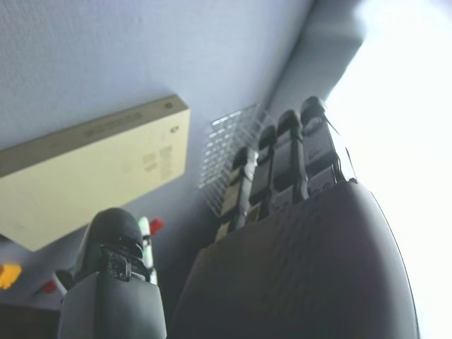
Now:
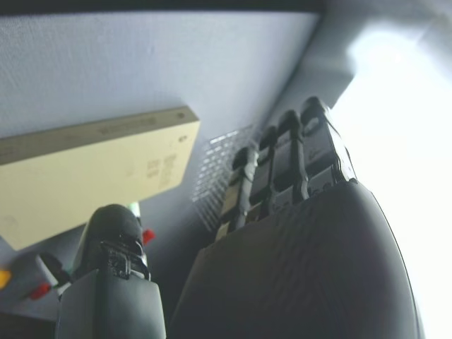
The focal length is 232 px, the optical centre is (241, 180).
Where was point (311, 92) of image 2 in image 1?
[316, 63]
